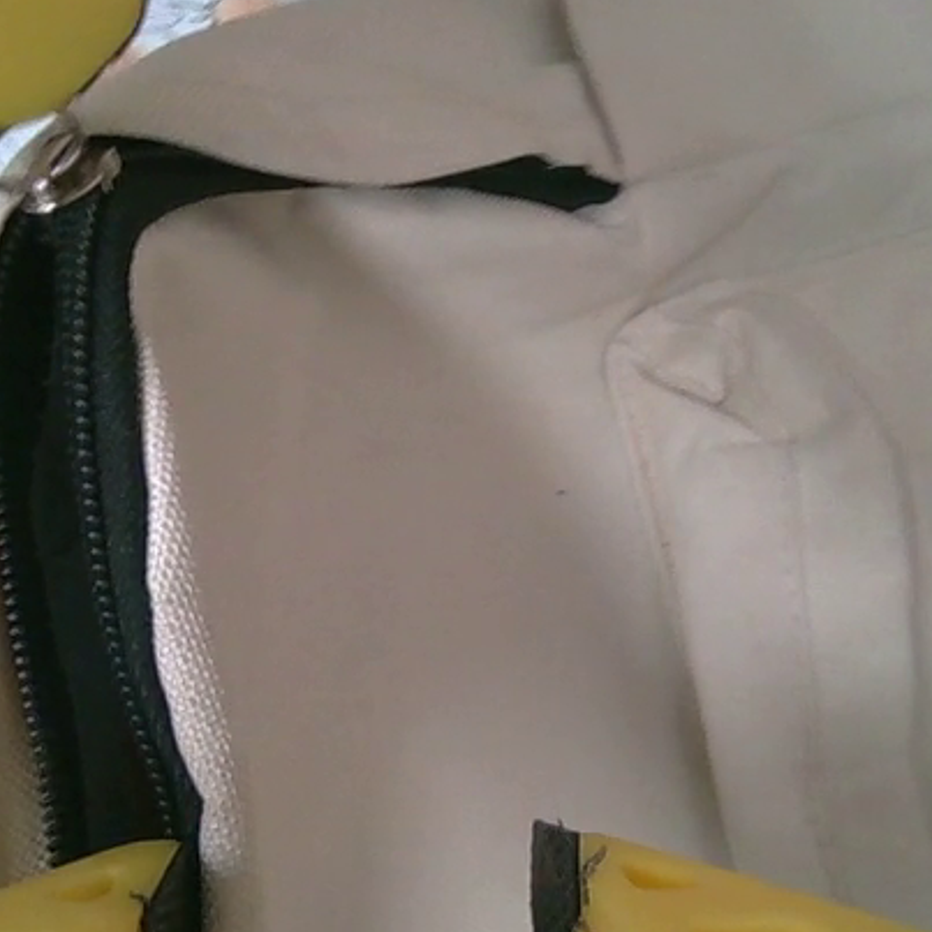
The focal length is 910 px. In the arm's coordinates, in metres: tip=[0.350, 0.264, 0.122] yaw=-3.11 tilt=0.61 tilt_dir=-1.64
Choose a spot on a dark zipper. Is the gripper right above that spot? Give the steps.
Dark zipper: at (77, 560)
Where the gripper would land: (336, 797)
Error right in the picture ≈ -0.031 m
Error up in the picture ≈ 0.033 m
Picture right, in the arm's axes = (cos(yaw), sin(yaw)) = (cos(-3.11), sin(-3.11)) = (-1.000, -0.032)
Picture up, in the arm's axes = (-sin(yaw), cos(yaw)) = (0.032, -1.000)
Move = error right × picture right + error up × picture up = -0.031 × (-1.000, -0.032) + 0.033 × (0.032, -1.000) = (0.032, -0.032) m
Goal = tip + move = (0.350, 0.264) + (0.032, -0.032) = (0.382, 0.232) m
Distance to move = √(0.032² + (-0.032)²) = 0.045 m
Lined up (within 0.02 m)? 0.045 ≥ 0.02, so no
